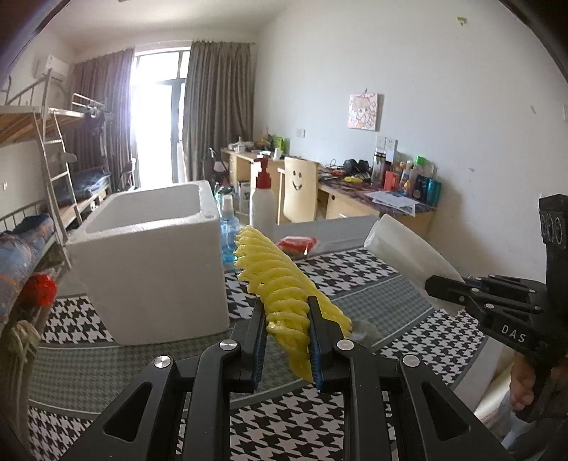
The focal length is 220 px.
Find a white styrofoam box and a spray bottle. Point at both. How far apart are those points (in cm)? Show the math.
White styrofoam box: pixel (145, 255), depth ~ 17.6 cm
Spray bottle: pixel (263, 200), depth ~ 35.5 cm
Offset in the image plane ~ 12.7 cm
Depth offset = 35.5 - 17.6 = 17.9 cm
Total distance = sqrt(offset in the image plane**2 + depth offset**2) = sqrt(12.7**2 + 17.9**2) = 21.9 cm
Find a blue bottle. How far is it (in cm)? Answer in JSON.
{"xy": [229, 223], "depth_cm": 38.4}
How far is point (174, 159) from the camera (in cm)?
316.6
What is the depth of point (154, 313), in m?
0.210
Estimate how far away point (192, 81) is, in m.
2.519
